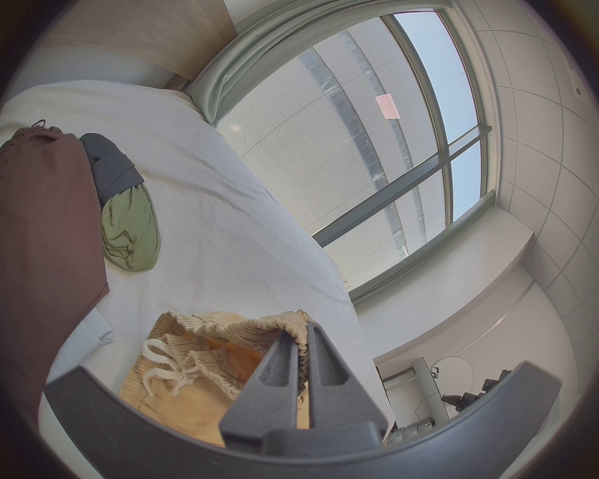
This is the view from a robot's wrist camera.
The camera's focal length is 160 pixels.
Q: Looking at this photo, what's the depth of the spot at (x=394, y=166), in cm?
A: 129.1 cm.
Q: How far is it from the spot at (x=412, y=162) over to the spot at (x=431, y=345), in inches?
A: 92.0 in.
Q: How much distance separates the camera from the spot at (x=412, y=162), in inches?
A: 50.2 in.
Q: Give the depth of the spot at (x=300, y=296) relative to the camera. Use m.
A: 0.594 m.
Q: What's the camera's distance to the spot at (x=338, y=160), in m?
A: 1.206 m.
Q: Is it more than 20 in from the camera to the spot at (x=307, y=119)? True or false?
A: True.
